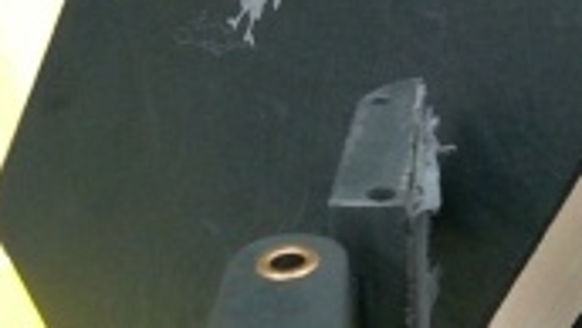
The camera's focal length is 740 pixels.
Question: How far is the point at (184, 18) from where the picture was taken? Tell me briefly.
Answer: It's about 18.2 cm away.

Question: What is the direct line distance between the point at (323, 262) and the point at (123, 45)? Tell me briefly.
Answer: Roughly 14.4 cm in a straight line.

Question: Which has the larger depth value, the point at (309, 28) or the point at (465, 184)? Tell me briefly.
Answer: The point at (309, 28) sits farther back.

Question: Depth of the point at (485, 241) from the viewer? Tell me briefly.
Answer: 10.3 cm from the camera.

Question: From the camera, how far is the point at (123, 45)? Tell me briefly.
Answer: Estimated at 20.1 cm.

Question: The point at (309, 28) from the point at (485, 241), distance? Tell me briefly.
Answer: Around 6.0 cm, point to point.

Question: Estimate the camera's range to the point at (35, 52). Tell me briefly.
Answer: It's 41.6 cm away.

